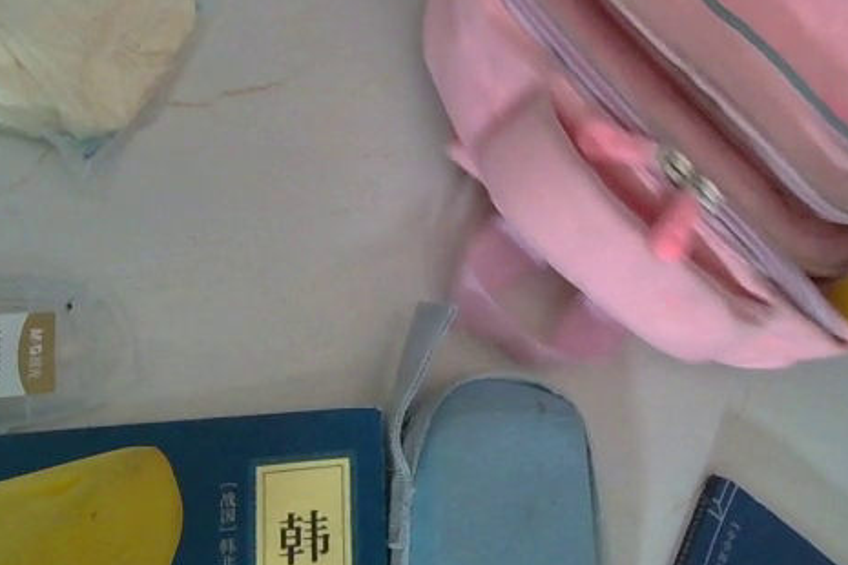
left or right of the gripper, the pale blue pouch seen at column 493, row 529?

left

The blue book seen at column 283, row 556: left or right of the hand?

Left, judging by the image.

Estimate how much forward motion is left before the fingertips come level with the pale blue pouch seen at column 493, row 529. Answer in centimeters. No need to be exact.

About 10 cm along the axis.

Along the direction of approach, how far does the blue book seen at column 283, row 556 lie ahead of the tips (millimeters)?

That'd be 89 mm.

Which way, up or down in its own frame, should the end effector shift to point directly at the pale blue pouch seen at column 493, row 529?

Move down.

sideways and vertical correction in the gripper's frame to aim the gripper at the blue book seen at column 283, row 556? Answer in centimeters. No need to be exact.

It's 8 cm to the left and 12 cm down.

